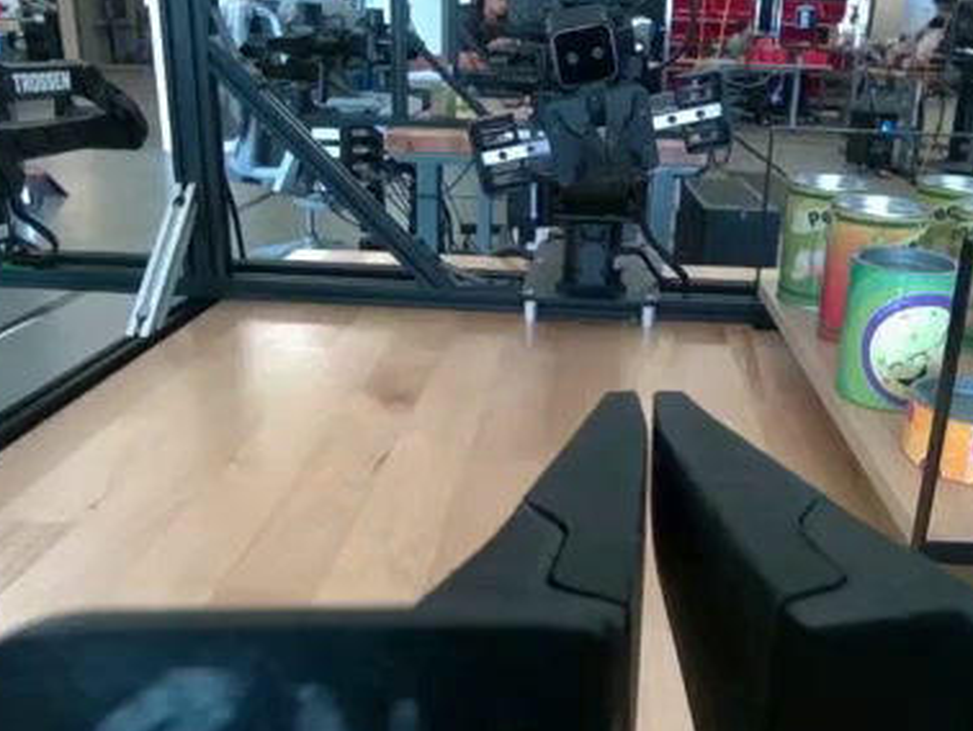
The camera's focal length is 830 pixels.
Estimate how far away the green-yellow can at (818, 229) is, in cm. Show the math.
Real size ≈ 10.5 cm
Edges: (806, 306), (827, 176)
Size in the image = √((827 - 806)² + (306 - 176)²) = 132 px
Distance = focal length × real size / size in the image = 830 × 10.5 / 132 = 66.0 cm
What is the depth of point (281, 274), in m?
0.836
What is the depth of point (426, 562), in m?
0.408
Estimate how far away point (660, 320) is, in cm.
77.1
